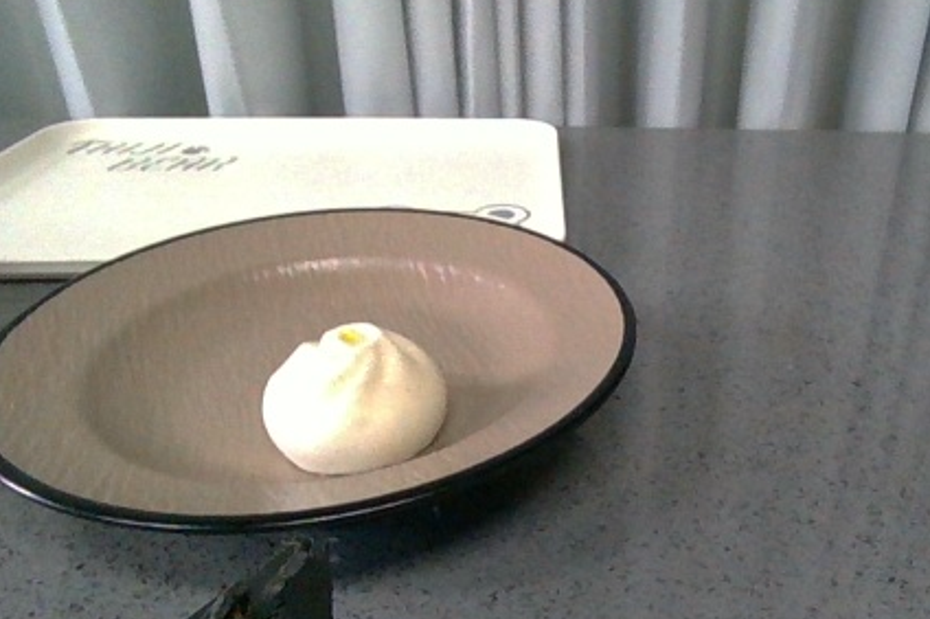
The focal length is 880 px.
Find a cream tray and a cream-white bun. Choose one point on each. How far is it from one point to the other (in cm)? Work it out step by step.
Cream tray: at (288, 159), depth ~ 61.6 cm
Cream-white bun: at (352, 398), depth ~ 25.9 cm
Gap in the image plane ~ 21.3 cm
Depth gap = 61.6 - 25.9 = 35.7 cm
Total distance = sqrt(gap in the image plane**2 + depth gap**2) = sqrt(21.3**2 + 35.7**2) = 41.6 cm
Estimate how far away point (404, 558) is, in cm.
27.6
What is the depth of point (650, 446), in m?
0.332
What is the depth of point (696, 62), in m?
0.712
